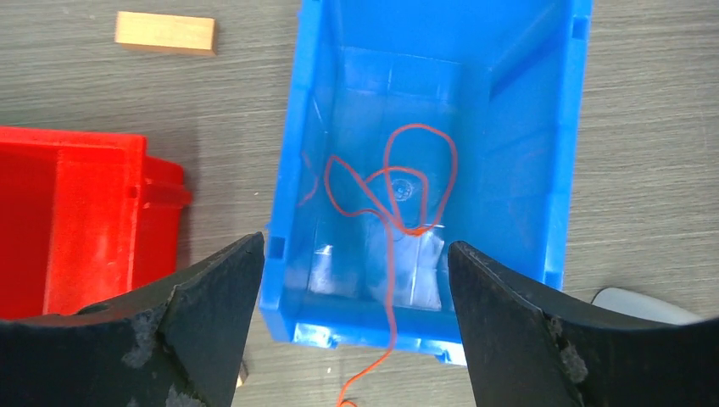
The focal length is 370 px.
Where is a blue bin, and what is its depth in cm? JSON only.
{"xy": [292, 170], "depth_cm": 18.6}
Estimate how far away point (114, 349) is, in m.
0.061
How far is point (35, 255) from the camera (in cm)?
27.4
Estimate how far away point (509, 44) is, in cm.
25.8
